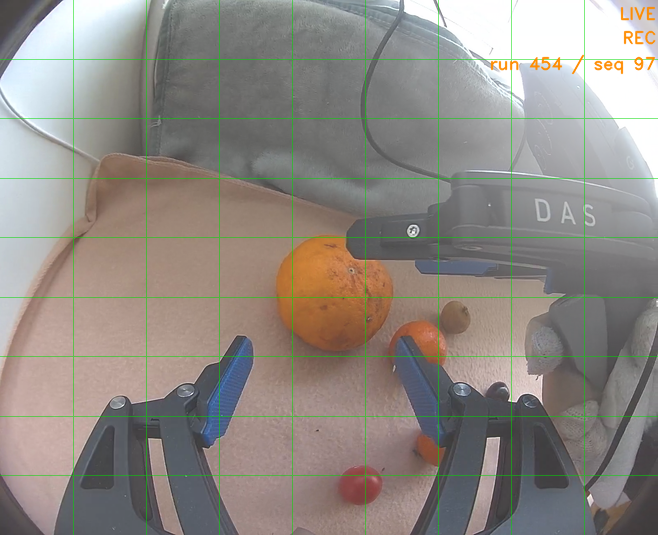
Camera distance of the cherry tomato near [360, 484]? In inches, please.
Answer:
3.8 inches
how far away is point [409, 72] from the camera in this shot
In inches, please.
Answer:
5.1 inches
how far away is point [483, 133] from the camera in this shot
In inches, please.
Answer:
6.3 inches
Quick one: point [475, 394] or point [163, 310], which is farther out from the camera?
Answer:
point [163, 310]
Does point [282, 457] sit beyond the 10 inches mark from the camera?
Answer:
no
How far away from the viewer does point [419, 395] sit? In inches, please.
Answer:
3.2 inches
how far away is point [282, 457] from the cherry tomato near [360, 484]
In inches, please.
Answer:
1.8 inches
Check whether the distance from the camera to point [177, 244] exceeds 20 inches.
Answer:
no
